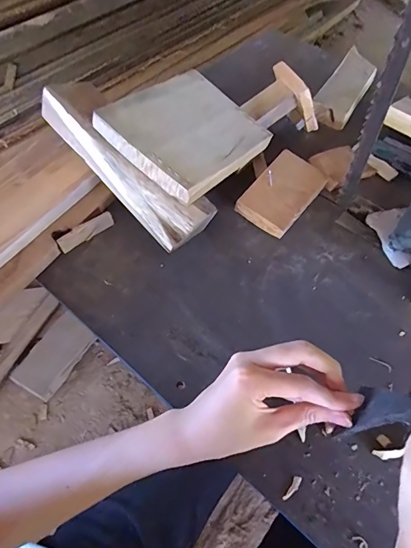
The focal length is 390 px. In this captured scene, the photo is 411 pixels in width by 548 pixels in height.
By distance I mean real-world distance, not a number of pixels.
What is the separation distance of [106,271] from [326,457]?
0.283m

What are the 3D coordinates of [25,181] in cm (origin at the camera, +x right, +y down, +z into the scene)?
(-21.4, -11.1, 46.6)

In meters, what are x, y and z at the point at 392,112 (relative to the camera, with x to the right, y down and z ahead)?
(0.249, -0.215, 0.521)

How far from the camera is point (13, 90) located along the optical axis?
4.022ft

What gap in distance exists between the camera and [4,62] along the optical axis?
120.1 centimetres

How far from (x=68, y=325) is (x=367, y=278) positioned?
3.006 ft

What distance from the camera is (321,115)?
57.8cm

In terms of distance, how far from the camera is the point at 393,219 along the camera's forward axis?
48.1cm

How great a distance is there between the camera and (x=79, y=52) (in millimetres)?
1319

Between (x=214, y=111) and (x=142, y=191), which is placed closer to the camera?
(x=142, y=191)

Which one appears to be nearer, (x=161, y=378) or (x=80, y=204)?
(x=161, y=378)

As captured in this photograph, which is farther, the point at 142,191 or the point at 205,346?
the point at 142,191

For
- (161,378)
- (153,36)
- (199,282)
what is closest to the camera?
(161,378)

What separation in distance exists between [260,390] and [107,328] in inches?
7.20

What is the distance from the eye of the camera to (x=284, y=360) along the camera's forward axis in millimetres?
288

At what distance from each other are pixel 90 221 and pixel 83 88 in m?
0.173

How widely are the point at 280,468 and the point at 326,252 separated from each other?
0.785 ft

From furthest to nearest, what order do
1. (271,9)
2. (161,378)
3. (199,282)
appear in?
1. (271,9)
2. (199,282)
3. (161,378)

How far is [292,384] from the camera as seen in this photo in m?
0.284

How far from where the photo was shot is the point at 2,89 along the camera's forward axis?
1216mm

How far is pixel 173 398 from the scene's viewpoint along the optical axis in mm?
366

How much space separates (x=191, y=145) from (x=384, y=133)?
27.4 centimetres

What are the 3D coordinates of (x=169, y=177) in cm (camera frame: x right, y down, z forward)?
(-3.8, -10.2, 41.3)
